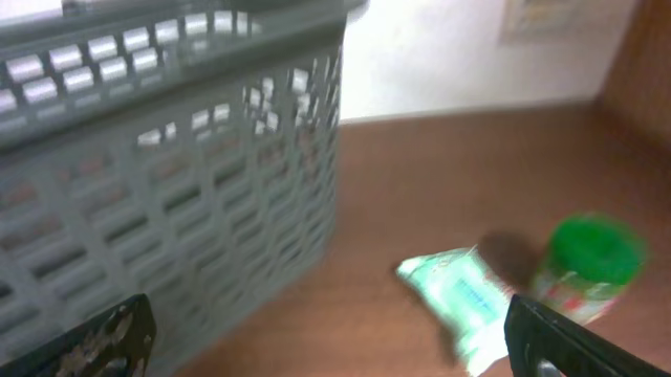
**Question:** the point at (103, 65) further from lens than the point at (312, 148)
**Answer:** Yes.

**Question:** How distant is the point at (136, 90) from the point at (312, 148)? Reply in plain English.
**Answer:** Straight line: 15.2 cm.

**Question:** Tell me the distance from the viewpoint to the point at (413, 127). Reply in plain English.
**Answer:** 64.8 cm or so.

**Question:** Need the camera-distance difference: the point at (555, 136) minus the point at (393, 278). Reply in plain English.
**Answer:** The point at (555, 136) is farther by 19.3 cm.

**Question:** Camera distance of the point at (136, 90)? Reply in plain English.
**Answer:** 16.6 cm.

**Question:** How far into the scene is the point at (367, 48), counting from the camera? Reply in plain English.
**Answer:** Approximately 59.9 cm.

